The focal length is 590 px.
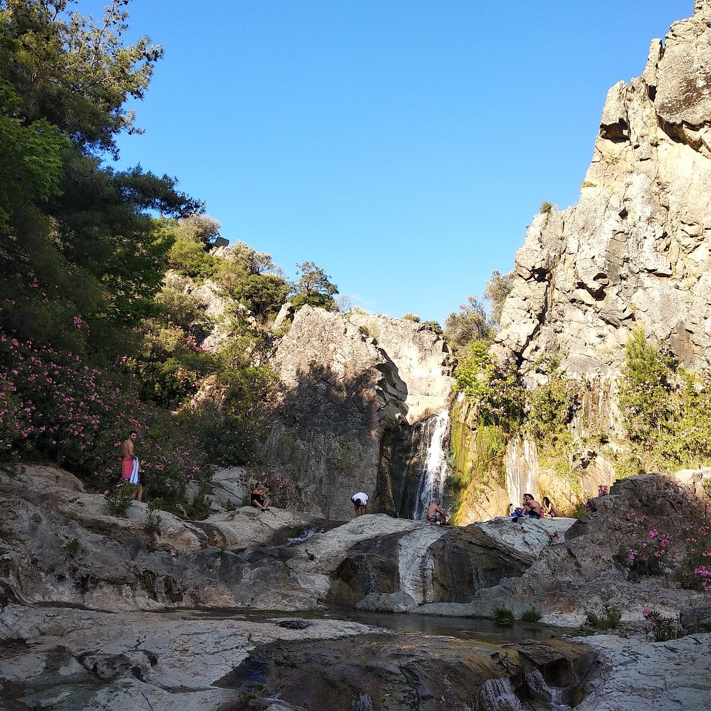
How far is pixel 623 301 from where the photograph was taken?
2325cm

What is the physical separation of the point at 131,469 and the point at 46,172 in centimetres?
630

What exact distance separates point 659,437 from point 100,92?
21.2 meters

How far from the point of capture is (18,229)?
12234mm

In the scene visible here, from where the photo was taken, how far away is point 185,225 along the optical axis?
41.4 m

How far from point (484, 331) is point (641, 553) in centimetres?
2842

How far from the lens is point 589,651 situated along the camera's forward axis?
264 inches

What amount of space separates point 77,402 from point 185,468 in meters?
3.72

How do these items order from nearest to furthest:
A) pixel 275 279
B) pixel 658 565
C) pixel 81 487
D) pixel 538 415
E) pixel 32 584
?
pixel 32 584, pixel 658 565, pixel 81 487, pixel 538 415, pixel 275 279

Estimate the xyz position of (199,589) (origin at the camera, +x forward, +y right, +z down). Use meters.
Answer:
(9.05, -2.40, 3.60)

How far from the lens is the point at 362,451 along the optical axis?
24.0 m

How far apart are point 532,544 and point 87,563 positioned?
8842 millimetres

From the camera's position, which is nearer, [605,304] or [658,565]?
[658,565]

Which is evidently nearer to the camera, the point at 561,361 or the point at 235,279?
the point at 561,361

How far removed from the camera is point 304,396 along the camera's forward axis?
25.3m

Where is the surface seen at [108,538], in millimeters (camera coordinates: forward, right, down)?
(9102, -3824, 2826)

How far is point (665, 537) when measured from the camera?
1055cm

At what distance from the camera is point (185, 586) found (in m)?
8.94

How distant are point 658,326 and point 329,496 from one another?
550 inches

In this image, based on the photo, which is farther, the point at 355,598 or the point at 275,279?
the point at 275,279

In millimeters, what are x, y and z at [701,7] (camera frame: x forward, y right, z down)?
(23312, 13691, -13784)

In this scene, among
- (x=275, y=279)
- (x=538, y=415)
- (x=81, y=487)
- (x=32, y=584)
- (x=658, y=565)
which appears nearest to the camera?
(x=32, y=584)

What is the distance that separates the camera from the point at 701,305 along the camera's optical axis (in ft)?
69.8
